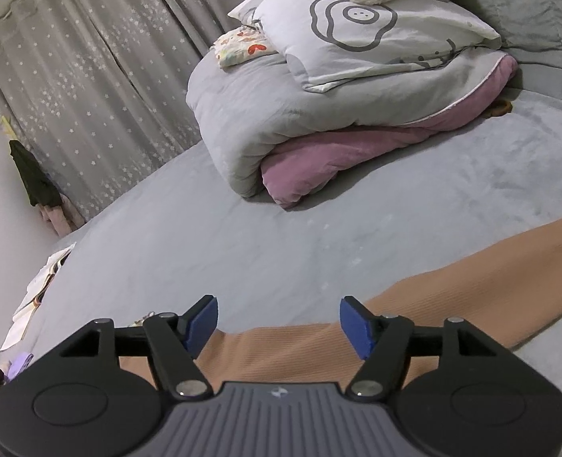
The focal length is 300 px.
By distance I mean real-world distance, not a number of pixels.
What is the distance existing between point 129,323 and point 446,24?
0.71 meters

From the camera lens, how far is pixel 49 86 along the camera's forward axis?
1.73 m

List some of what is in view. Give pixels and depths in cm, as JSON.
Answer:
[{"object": "folded duvet", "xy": [319, 129], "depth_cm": 39.1}]

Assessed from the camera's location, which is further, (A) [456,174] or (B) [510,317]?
(A) [456,174]

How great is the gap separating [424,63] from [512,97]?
0.17 metres

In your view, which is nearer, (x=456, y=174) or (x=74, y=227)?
(x=456, y=174)

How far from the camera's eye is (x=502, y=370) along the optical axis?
5.1 centimetres

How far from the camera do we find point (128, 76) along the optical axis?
1.87 metres

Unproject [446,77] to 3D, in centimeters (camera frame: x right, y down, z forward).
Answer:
(23.9, -22.0, 34.4)

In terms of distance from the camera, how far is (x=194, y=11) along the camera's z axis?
170.2 cm

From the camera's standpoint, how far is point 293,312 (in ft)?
0.97

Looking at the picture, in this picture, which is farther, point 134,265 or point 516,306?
point 134,265

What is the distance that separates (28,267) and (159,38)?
206.1cm

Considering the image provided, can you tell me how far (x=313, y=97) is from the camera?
36.7cm

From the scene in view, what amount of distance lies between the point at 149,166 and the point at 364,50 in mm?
2275

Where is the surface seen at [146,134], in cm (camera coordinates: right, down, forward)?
(-107.0, -74.9, 213.0)

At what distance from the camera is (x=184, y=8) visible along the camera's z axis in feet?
5.54

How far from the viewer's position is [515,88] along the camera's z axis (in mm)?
348
